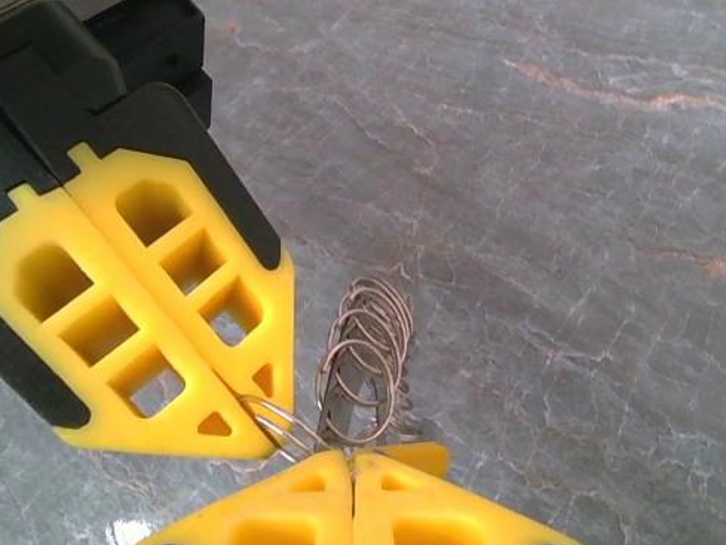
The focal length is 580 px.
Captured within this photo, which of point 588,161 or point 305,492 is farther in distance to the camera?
point 588,161

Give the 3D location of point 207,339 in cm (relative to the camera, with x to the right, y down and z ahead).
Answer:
(-2.9, 1.2, 10.8)

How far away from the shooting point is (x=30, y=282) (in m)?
0.096

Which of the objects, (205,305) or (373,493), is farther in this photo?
(205,305)

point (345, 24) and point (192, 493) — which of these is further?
point (345, 24)

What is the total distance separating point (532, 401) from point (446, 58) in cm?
23.8

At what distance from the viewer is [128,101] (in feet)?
0.331

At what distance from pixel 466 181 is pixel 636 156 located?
9.1 cm

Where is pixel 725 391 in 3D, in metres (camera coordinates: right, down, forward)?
(0.148, 0.049, 0.237)

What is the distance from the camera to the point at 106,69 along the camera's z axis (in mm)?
99

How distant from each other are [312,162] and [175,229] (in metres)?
0.255

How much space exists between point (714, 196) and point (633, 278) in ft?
0.213

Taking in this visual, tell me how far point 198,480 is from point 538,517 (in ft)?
0.474

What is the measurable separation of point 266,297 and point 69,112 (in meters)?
0.048

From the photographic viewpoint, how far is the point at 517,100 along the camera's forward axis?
0.349m

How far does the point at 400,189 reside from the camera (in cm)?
32.8

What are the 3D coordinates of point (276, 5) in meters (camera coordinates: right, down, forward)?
(-0.068, -0.212, 0.455)

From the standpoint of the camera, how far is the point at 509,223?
0.302 meters

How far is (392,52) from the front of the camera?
15.57 inches

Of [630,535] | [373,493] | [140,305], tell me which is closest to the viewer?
[373,493]

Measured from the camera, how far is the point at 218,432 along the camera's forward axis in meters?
0.109

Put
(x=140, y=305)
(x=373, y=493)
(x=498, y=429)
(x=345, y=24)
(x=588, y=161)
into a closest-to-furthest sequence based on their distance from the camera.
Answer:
(x=373, y=493)
(x=140, y=305)
(x=498, y=429)
(x=588, y=161)
(x=345, y=24)

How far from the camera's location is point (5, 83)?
0.093 m
